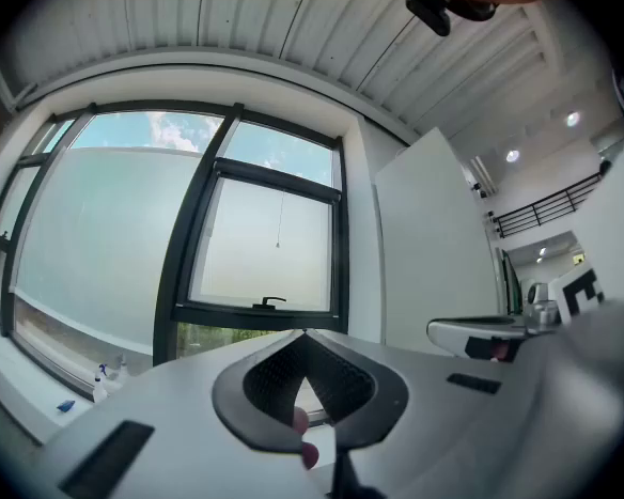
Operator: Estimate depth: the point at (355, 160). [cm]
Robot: The point at (355, 160) sits about 109.3cm away.
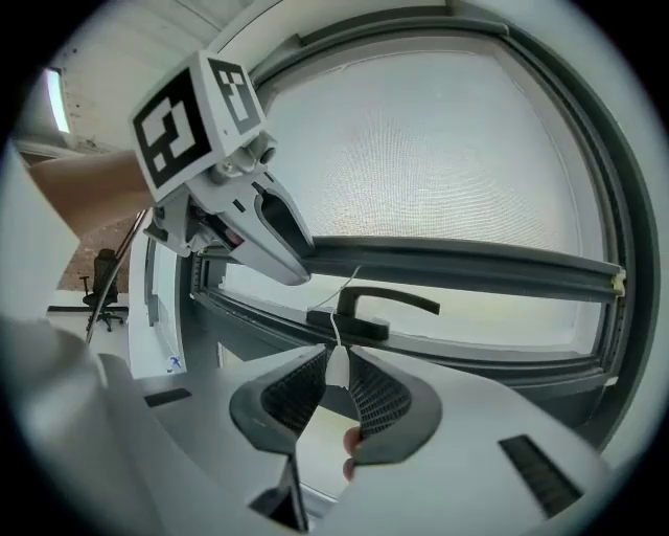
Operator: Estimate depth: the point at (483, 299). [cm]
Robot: The point at (483, 299) sits about 15.8cm away.
